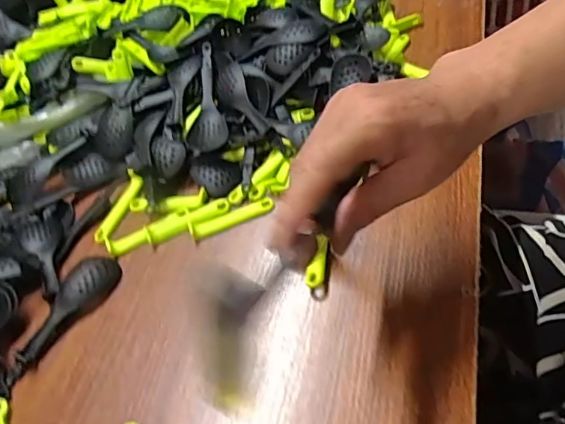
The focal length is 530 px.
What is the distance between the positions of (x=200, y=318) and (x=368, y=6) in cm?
39.0

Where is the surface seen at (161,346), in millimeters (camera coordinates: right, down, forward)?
(-92, 102, 405)

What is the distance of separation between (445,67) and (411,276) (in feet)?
0.511

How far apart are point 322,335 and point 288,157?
0.569 feet

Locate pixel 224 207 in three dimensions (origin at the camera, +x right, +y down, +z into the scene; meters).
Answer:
(-0.052, -0.004, 0.474)

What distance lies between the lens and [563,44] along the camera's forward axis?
317mm

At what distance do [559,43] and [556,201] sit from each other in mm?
689

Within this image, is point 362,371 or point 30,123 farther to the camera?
point 30,123

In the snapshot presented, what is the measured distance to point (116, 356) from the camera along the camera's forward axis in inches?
16.13

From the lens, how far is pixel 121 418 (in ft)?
1.228

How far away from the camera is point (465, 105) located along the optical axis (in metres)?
0.302

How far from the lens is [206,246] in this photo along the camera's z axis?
45.8 centimetres

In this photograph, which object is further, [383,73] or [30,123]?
[30,123]

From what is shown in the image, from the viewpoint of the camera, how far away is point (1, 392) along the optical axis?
40.6 centimetres

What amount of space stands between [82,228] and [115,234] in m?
0.036

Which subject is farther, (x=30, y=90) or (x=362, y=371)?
(x=30, y=90)

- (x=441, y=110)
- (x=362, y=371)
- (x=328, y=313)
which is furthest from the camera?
(x=328, y=313)

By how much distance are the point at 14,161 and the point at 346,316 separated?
39.7 cm

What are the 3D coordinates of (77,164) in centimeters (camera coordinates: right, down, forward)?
(-20.8, -4.8, 54.4)

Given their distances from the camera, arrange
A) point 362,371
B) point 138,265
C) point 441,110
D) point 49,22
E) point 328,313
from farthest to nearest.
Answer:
point 49,22 > point 138,265 > point 328,313 > point 362,371 > point 441,110

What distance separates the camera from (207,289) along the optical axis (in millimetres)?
429

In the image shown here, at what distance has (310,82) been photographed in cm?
53.3

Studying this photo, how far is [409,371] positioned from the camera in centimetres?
35.1
